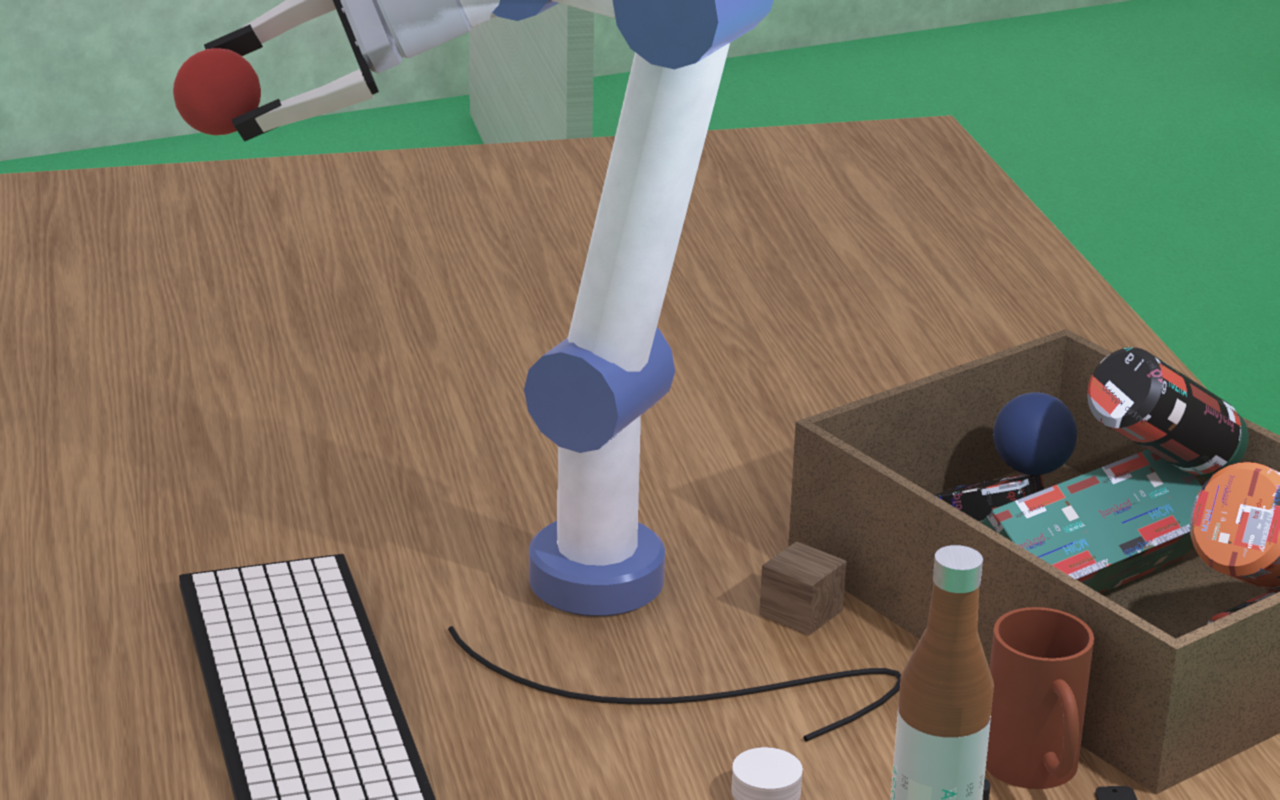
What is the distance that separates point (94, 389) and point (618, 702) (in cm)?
67.9

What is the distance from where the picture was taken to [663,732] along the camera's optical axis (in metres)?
1.817

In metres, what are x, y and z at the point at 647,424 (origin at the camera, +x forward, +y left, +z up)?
(2.239, -0.007, -0.022)

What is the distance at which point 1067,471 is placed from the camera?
2.173 metres

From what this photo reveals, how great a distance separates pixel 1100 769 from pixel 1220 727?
0.089 m

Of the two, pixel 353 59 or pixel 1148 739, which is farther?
pixel 353 59

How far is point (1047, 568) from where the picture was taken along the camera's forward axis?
180.0cm

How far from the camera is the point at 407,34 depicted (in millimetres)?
1961

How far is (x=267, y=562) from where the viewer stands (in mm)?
2014

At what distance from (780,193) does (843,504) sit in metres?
0.809

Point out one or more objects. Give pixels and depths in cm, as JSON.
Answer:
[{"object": "block", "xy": [802, 588], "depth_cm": 192.2}]

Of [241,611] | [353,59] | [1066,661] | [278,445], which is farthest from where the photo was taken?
[353,59]

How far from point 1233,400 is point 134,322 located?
1.875 meters

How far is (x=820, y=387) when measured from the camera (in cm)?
231.1

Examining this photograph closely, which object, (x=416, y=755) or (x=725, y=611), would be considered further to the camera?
(x=725, y=611)

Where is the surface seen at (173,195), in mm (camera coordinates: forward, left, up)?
(2675, 493, 216)

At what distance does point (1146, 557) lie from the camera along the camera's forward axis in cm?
197.1

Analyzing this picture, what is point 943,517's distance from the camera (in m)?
1.874
